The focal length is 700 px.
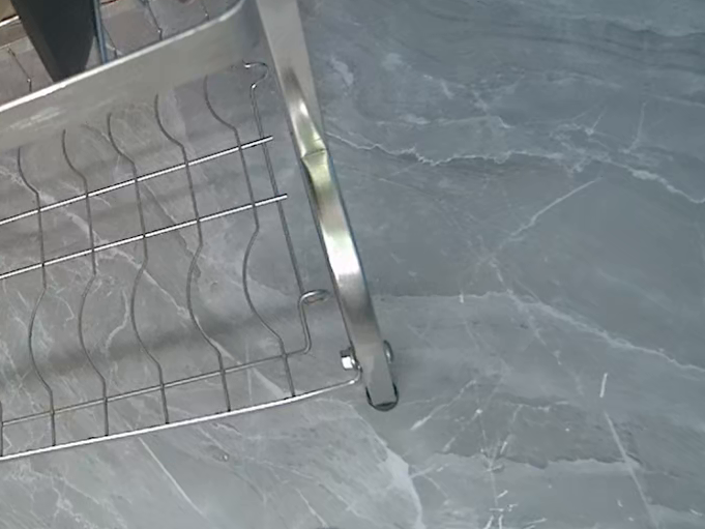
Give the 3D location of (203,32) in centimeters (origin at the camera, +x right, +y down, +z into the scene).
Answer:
(-2.3, -3.5, 11.0)

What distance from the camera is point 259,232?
45.6 centimetres

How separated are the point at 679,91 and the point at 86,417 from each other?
0.380 m

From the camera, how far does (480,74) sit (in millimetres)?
479

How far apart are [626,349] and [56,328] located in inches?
12.43

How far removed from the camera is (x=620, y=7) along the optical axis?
487 millimetres

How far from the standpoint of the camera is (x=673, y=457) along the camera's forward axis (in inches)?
16.17

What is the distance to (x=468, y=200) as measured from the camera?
0.454 m

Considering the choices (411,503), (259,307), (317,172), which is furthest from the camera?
(259,307)

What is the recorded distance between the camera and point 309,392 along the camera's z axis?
0.419 m

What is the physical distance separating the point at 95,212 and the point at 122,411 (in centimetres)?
13.1

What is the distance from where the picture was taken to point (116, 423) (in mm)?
422

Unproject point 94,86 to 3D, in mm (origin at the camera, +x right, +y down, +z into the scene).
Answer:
(-42, -28, 110)

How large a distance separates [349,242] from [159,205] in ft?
0.699

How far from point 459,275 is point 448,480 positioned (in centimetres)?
10.2

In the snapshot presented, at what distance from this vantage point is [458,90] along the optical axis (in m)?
0.477

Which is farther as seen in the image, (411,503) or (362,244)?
(362,244)

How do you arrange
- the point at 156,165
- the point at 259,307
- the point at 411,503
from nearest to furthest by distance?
the point at 411,503
the point at 259,307
the point at 156,165

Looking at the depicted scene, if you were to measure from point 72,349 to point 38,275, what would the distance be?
0.058 meters

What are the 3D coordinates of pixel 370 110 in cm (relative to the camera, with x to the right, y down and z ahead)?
(0.9, -9.3, 47.7)

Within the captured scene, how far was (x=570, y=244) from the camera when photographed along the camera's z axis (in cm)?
44.4

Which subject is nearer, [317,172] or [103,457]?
[317,172]
